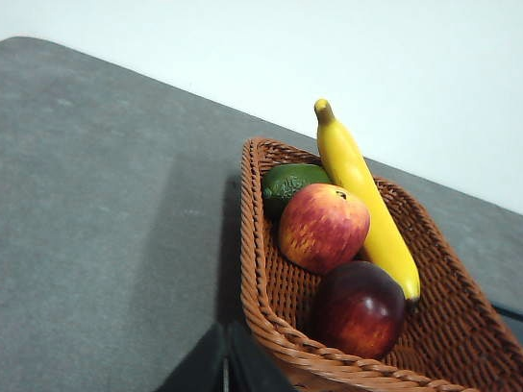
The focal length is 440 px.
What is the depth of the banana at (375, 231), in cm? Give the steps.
True span ≈ 19.0 cm
Edge pixels: (314, 109), (412, 305)
Span in the image = sqrt((412 - 314)^2 + (305 - 109)^2) = 219 px
Distance = focal length * true span / span in the image = 440 * 19.0 / 219 = 38.2 cm
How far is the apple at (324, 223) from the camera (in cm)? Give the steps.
True span ≈ 7.2 cm
Edge pixels: (303, 267), (342, 188)
Span in the image = sqrt((342 - 303)^2 + (267 - 188)^2) = 88 px
Distance = focal length * true span / span in the image = 440 * 7.2 / 88 = 36.0 cm
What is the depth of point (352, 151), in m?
0.41
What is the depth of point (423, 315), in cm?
35.4
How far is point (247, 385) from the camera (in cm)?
8.8
